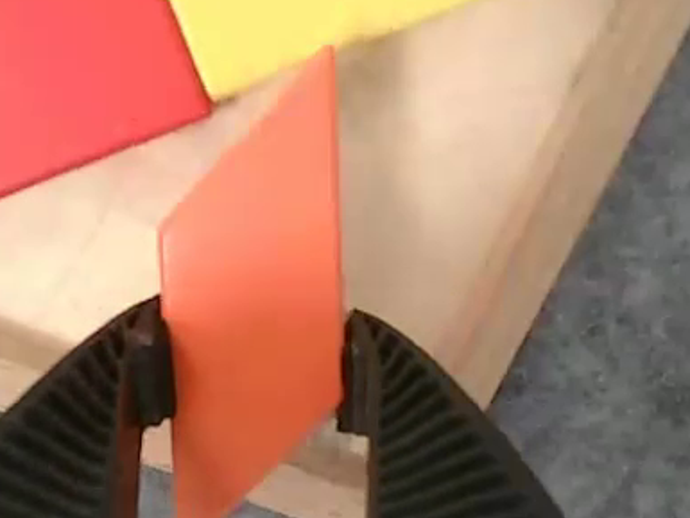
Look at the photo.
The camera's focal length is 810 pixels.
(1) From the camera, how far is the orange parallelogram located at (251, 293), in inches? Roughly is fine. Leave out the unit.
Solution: 5
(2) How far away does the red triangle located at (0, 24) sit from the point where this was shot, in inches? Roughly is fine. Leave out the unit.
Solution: 4
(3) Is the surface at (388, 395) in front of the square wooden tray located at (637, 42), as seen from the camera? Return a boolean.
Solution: true
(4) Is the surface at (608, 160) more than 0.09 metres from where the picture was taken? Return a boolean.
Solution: true
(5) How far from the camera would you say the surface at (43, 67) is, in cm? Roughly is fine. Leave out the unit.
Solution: 12
